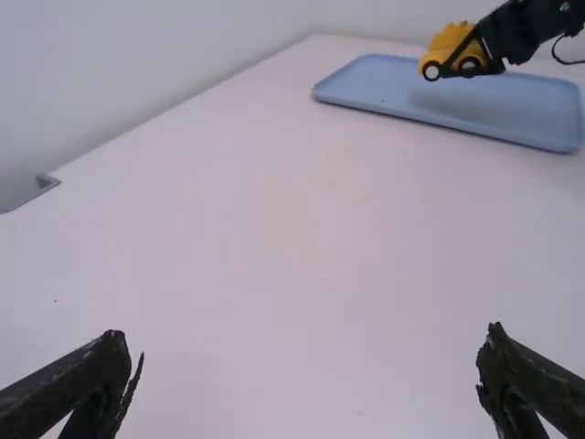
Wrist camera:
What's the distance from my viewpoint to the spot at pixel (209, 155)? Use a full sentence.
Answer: The spot at pixel (209, 155) has a depth from the camera of 0.430m.
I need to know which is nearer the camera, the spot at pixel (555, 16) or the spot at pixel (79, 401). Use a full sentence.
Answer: Checking the spot at pixel (555, 16) against the spot at pixel (79, 401), the one with less depth is the spot at pixel (79, 401).
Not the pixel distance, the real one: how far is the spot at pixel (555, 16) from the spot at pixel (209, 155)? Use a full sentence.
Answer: The spot at pixel (555, 16) and the spot at pixel (209, 155) are 0.412m apart.
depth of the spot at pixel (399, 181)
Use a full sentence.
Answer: From the viewpoint of this photo, the spot at pixel (399, 181) is 0.389m away.
